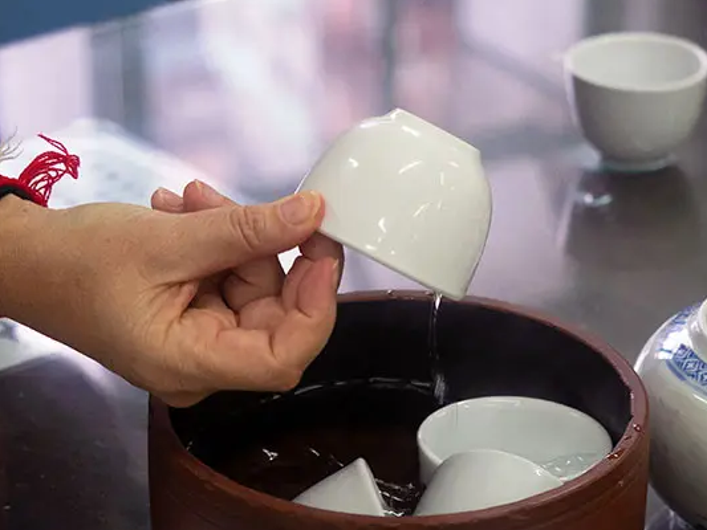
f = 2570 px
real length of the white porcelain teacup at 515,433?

About 7.7 centimetres, I think.

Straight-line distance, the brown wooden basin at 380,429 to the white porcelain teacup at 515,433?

Looks like 6.5 centimetres.

